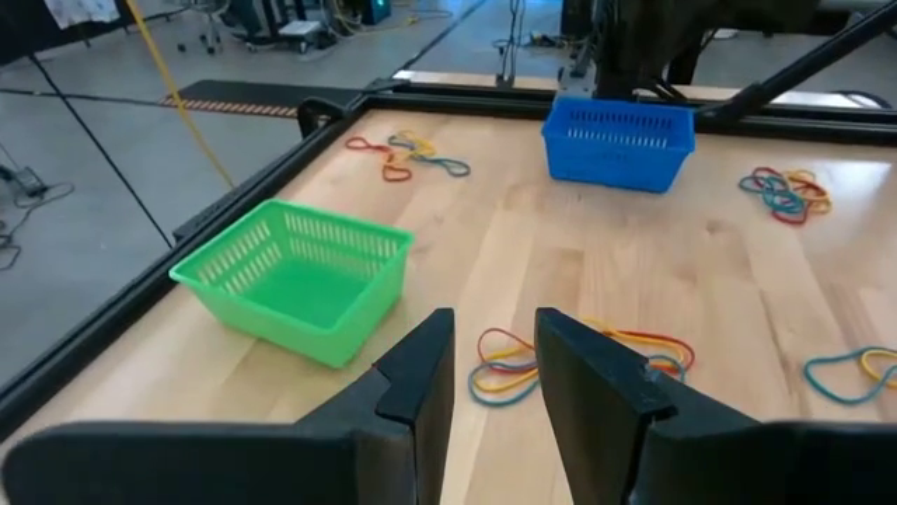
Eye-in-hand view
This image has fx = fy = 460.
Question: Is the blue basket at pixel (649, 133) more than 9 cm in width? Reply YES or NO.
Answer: YES

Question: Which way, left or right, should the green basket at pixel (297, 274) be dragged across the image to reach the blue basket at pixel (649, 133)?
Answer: right

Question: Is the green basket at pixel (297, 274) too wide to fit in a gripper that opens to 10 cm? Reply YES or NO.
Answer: YES

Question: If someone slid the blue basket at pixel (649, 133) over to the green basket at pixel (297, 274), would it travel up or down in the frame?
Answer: down

